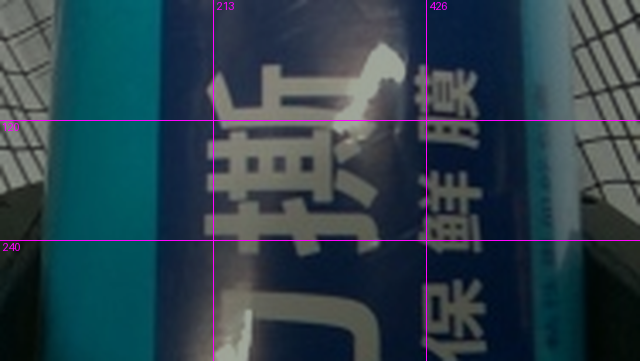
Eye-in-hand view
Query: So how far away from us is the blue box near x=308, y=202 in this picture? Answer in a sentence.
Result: Its depth is about 2.4 inches.
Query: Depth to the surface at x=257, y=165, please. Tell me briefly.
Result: Close to 2.5 inches.
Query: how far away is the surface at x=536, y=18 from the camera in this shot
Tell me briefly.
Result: 2.8 inches, roughly.
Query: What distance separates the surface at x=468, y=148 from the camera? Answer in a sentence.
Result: It's about 2.6 inches away.
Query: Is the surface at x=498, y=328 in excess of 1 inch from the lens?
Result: Yep.
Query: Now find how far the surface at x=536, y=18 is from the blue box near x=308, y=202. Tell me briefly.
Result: Estimated: 1.1 inches.
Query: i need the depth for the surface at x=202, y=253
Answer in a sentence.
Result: That's 2.5 inches.
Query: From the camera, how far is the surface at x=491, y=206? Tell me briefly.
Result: 2.6 inches.
